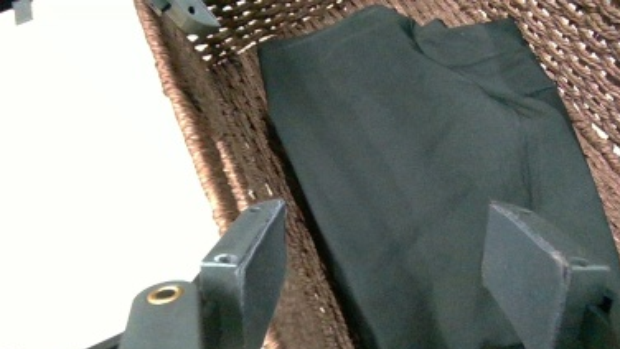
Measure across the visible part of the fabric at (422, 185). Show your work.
True size: about 18.7 cm
Edge pixels: (318, 226), (572, 128)
Size in pixels = sqrt((572 - 318)^2 + (226 - 128)^2) = 272 px
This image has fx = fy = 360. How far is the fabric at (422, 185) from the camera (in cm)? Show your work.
Distance = focal length * true size / size in pixels = 360 * 18.7 / 272 = 24.8 cm
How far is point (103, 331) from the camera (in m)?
0.26
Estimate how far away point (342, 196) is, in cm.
24.3
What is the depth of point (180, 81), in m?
0.20
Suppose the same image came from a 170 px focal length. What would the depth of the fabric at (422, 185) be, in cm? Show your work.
Distance = focal length * true size / size in pixels = 170 * 18.7 / 272 = 11.7 cm
